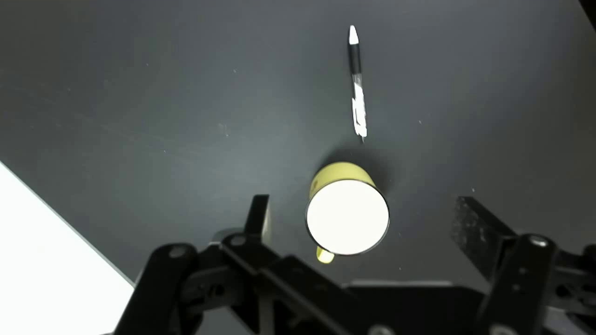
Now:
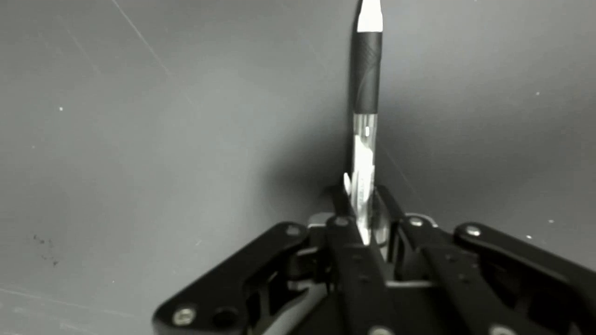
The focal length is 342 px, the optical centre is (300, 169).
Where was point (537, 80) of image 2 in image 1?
[421, 57]
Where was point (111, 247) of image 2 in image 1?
[250, 130]
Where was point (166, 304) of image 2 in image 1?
on the gripper
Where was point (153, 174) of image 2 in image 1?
[269, 98]
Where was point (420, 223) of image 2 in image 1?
on the gripper
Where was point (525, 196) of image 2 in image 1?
[419, 105]
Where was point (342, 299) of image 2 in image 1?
on the gripper
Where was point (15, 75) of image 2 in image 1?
[217, 58]
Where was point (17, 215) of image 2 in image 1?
[213, 116]
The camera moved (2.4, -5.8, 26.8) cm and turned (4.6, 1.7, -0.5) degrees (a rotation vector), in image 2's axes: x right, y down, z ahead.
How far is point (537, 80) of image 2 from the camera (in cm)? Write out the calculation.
Match in image 1: (421, 57)
Lens distortion: small
Corrected for the turn = (421, 57) rotated by (-4.6, -1.7, 0.5) degrees = (408, 89)
Shift in x = 408 - 537 = -129 px
Pixels from centre = 408 - 300 = 108 px
Depth = (focal length * move right - pixels from centre * move ahead) / shift = (342 * 2.4 - 108 * 26.8) / (-129) = (820.8 - 2894.4) / (-129) = -2073.6 / (-129) = 16.1 cm
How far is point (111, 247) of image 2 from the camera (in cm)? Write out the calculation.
Match in image 1: (250, 130)
Lens distortion: small
Corrected for the turn = (250, 130) rotated by (-4.6, -1.7, 0.5) degrees = (240, 157)
Shift in x = 240 - 111 = 129 px
Pixels from centre = 240 - 300 = -60 px
Depth = (focal length * move right - pixels from centre * move ahead) / shift = (342 * 2.4 - (-60) * 26.8) / 129 = (820.8 - (-1608)) / 129 = 2428.8 / 129 = 18.8 cm
